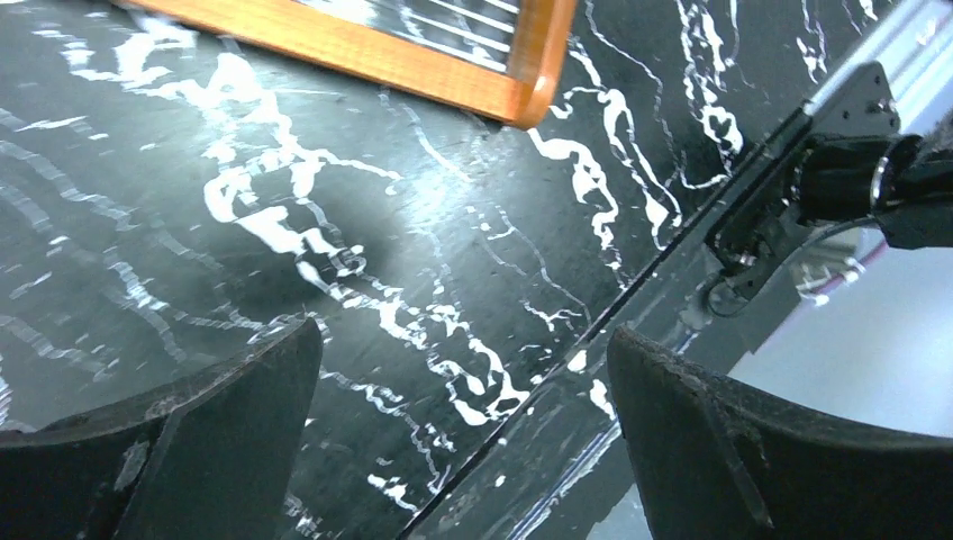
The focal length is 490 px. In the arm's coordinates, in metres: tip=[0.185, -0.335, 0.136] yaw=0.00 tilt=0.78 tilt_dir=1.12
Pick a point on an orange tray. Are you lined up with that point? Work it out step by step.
Orange tray: pixel (279, 25)
Spot straight below the gripper: (373, 267)
Gap right in the picture ~ -0.041 m
Gap up in the picture ~ 0.109 m
Picture right, in the arm's axes = (cos(yaw), sin(yaw)) = (cos(0.00), sin(0.00)) = (1.000, 0.000)
Picture up, in the arm's axes = (-sin(yaw), cos(yaw)) = (0.000, 1.000)
Move = gap right * picture right + gap up * picture up = -0.041 * (1.000, 0.000) + 0.109 * (0.000, 1.000) = (-0.041, 0.109) m
Goal = tip + move = (0.185, -0.335) + (-0.041, 0.109) = (0.144, -0.226) m
Length of the move = sqrt((-0.041)**2 + 0.109**2) = 0.116 m
Lined up (within 0.02 m)? 0.116 >= 0.02, so no
